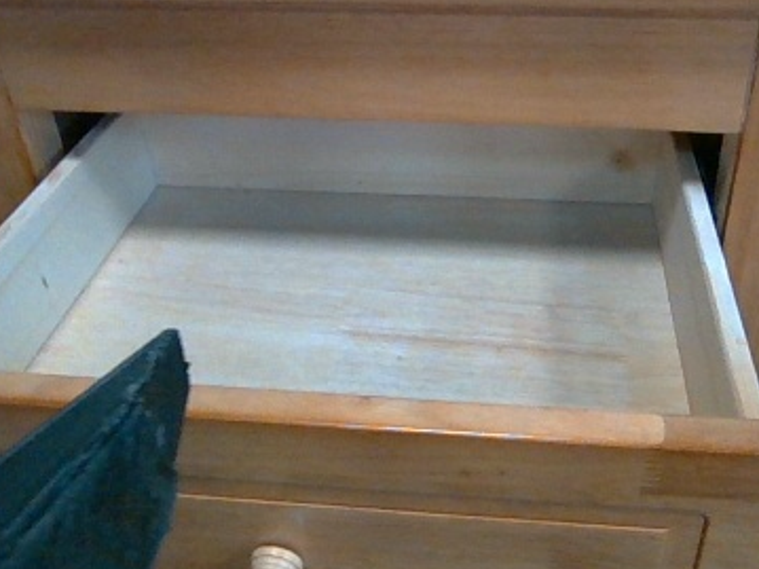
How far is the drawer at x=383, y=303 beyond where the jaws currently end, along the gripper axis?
About 28.4 cm
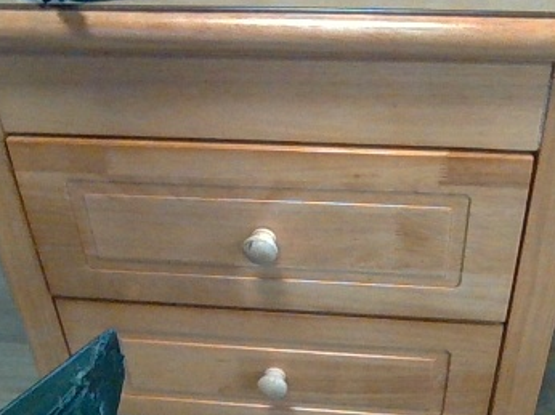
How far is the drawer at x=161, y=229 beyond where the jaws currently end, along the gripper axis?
About 33.8 cm
